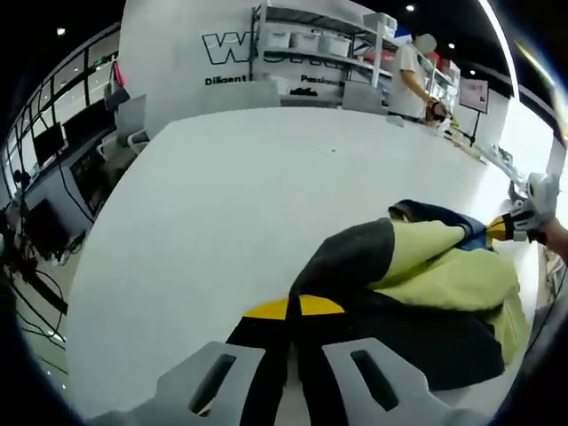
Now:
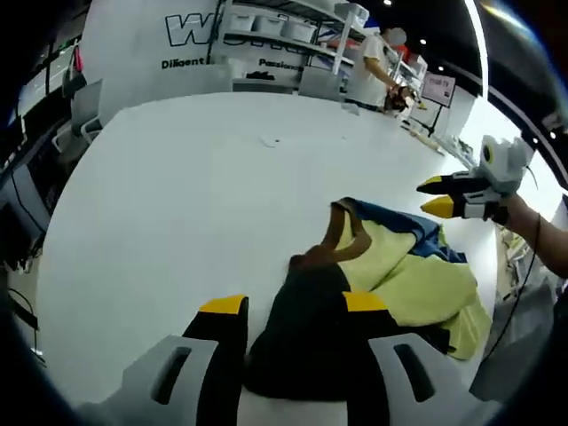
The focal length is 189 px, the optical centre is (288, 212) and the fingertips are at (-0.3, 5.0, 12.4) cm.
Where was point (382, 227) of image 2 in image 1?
[434, 222]
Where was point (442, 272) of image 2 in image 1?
[488, 262]
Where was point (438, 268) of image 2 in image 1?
[485, 258]
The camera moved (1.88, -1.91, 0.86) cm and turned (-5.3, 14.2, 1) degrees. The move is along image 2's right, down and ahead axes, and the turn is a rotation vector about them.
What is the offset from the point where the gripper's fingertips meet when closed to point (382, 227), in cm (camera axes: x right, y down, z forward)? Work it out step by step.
In image 1: (434, 222)
Lens distortion: too large to triangulate
Depth: about 23.7 cm
Right of the camera: about 12.9 cm
Down from the camera: about 2.1 cm
From the fingertips = (right, down, depth) - fingertips = (12.9, 2.1, 23.7) - (-0.3, 5.0, 12.4) = (13.2, -2.9, 11.3) cm
Is that point where the fingertips would close? no
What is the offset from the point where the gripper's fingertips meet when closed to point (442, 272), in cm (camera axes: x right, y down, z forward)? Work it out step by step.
In image 1: (488, 262)
Lens distortion: too large to triangulate
Depth: about 13.8 cm
Right of the camera: about 15.8 cm
Down from the camera: about 6.1 cm
From the fingertips = (right, down, depth) - fingertips = (15.8, 6.1, 13.8) - (-0.3, 5.0, 12.4) = (16.1, 1.1, 1.4) cm
Is that point where the fingertips would close? no
